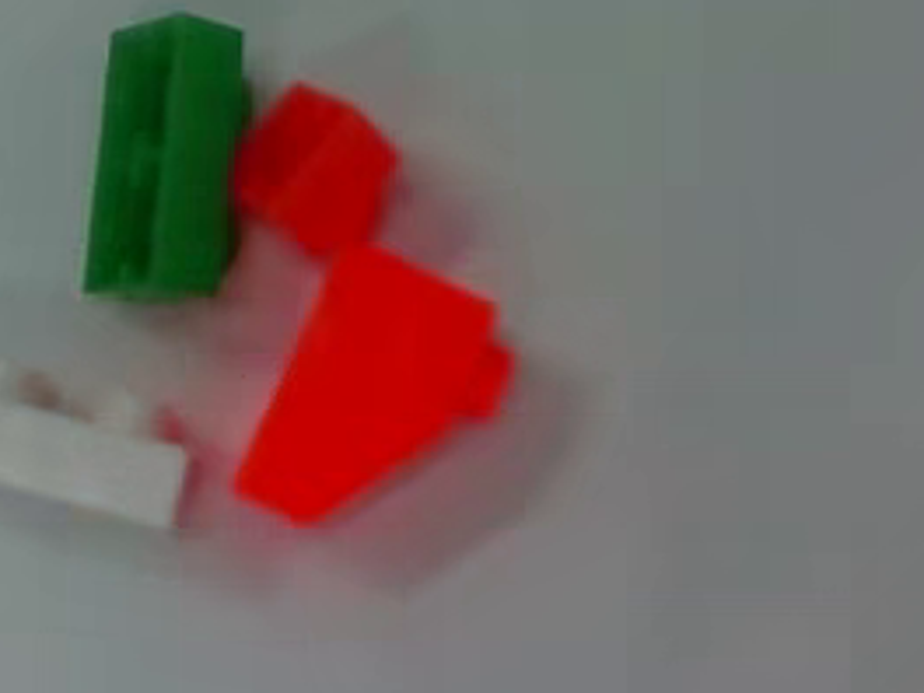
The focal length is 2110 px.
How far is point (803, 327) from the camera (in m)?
0.251
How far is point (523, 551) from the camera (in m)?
0.248
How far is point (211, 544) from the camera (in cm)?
24.9
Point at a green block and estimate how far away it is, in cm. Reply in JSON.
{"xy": [173, 99], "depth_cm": 24.0}
